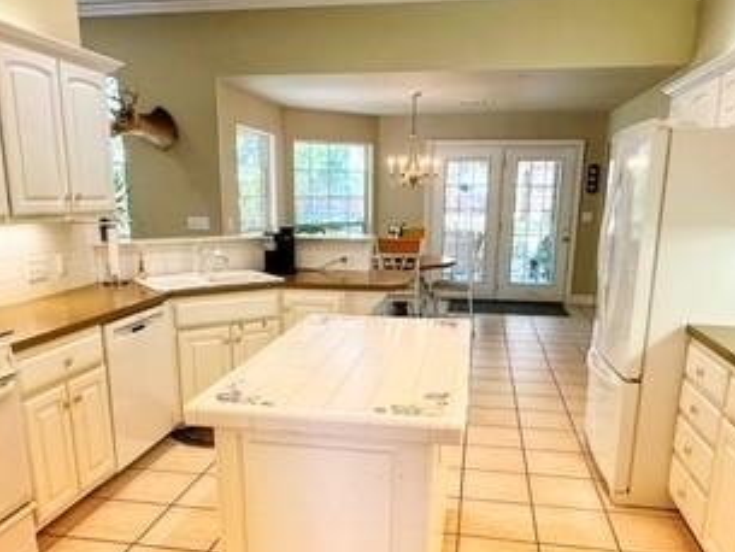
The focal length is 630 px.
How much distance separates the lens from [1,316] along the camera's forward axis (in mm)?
2833

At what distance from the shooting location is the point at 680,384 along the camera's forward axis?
2.78 meters

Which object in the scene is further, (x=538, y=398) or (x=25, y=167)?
(x=538, y=398)

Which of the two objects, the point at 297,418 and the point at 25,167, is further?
the point at 25,167

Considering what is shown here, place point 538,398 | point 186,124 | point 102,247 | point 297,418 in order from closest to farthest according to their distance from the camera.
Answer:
1. point 297,418
2. point 102,247
3. point 538,398
4. point 186,124

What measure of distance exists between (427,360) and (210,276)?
8.22 feet

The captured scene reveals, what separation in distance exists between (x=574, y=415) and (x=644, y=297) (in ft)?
5.30

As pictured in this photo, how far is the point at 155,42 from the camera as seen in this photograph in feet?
17.2

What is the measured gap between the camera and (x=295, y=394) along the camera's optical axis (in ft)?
5.80

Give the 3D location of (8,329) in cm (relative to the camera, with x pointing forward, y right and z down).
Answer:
(249, -144, 23)

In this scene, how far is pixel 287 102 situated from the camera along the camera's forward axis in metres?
7.01

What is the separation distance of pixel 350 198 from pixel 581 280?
3190 mm

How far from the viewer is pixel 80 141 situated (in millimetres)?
3205

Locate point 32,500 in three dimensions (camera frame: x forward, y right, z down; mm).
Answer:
(2383, -1325, 894)

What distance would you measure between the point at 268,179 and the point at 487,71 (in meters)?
3.03

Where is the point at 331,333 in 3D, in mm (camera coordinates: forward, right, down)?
(2478, -145, 243)

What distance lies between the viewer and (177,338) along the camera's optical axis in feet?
11.8

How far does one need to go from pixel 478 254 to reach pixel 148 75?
15.3 feet

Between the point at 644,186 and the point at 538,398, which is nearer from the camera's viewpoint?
the point at 644,186

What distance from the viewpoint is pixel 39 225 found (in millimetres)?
3301

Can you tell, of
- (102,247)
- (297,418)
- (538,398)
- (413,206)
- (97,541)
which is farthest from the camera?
(413,206)

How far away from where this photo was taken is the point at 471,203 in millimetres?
8440

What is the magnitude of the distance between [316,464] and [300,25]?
13.7ft
